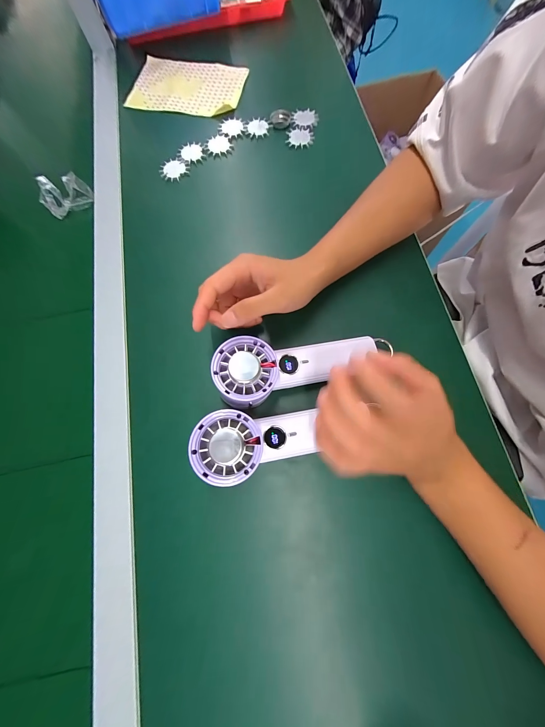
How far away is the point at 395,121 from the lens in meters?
0.925

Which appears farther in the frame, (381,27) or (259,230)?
(381,27)

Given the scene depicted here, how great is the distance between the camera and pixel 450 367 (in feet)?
1.050

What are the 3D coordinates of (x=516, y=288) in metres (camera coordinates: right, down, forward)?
(0.245, -0.075, 0.257)

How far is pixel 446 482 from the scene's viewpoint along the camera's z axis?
0.217 metres

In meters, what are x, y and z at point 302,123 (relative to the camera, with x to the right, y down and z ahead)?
(0.047, -0.378, 0.403)

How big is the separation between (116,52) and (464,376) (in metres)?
0.786

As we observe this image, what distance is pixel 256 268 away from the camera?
0.817 feet

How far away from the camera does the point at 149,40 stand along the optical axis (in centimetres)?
44.6

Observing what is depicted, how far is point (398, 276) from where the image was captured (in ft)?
1.088

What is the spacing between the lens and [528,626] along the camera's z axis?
199 mm

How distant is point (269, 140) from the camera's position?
0.399 m

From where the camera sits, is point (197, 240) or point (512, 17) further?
point (197, 240)

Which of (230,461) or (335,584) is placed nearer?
(230,461)

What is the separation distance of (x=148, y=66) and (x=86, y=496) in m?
0.761

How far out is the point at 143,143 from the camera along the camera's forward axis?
1.380ft

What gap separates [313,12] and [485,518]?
871mm

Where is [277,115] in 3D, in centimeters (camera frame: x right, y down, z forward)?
(0.9, -39.7, 41.0)

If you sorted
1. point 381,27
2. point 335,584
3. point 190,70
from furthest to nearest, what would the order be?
point 381,27 → point 335,584 → point 190,70

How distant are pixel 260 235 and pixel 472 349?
40.7 centimetres

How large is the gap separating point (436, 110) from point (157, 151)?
1.328 feet

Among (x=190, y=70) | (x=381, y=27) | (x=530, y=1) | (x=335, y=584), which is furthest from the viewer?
(x=381, y=27)

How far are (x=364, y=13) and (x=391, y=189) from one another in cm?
91.5
